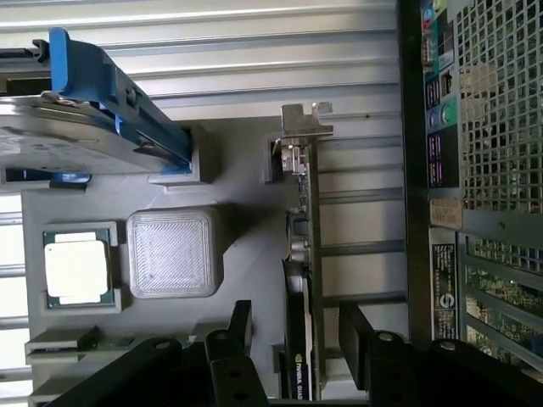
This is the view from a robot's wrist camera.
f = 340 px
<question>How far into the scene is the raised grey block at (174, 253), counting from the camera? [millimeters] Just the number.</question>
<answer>104</answer>
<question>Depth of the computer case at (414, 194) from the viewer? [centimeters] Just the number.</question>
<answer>23.2</answer>
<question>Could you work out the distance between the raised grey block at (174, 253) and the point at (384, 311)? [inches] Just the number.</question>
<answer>7.8</answer>
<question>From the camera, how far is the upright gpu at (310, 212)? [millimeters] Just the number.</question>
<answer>169</answer>
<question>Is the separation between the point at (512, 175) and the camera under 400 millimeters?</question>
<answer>yep</answer>
